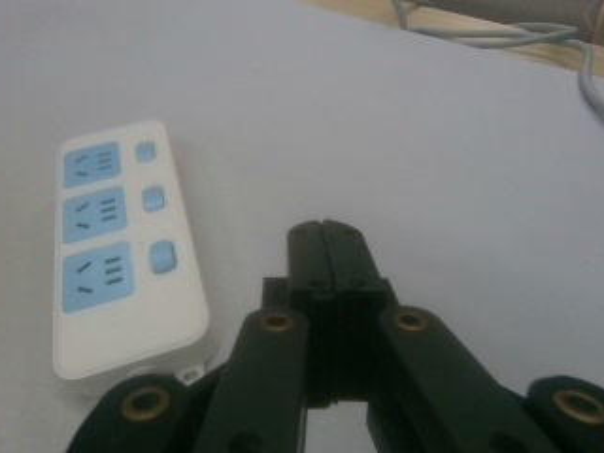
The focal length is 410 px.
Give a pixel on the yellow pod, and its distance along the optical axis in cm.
I don't see the yellow pod anywhere in the frame.
Locate the power strip and estimate the distance from the camera (cm).
(125, 255), 20.6 centimetres
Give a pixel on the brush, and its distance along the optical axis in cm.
I can't see the brush here.
